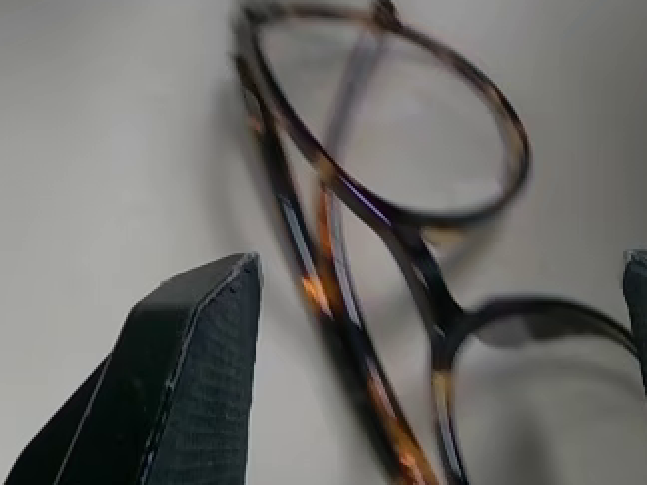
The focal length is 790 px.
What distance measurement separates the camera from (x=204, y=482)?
7.7 cm

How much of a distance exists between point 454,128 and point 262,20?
4.7 centimetres

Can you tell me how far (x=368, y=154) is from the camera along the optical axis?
0.489ft

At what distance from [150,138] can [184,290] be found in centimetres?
7.5

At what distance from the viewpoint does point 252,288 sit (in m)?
0.117

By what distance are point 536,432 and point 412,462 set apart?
0.067 feet

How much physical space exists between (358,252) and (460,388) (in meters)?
0.030

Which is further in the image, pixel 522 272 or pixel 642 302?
pixel 522 272

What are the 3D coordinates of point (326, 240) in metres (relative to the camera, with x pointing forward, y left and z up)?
(0.143, -0.001, 0.000)

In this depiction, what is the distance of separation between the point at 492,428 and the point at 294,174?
0.058 metres

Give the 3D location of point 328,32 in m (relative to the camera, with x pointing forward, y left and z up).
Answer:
(0.160, -0.001, 0.043)

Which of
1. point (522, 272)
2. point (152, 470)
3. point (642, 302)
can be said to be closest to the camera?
point (152, 470)

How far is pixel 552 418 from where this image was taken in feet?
0.414

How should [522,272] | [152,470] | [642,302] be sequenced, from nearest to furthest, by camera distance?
1. [152,470]
2. [642,302]
3. [522,272]

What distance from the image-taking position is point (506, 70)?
0.151 metres

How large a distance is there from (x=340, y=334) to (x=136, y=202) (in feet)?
0.158

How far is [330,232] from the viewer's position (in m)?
0.144

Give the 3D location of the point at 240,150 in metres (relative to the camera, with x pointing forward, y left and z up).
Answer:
(0.153, 0.016, 0.018)

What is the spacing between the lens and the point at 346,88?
0.155 m

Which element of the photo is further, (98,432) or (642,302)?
(642,302)

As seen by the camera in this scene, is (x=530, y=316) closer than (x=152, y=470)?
No

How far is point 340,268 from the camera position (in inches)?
5.55

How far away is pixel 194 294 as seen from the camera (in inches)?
3.38
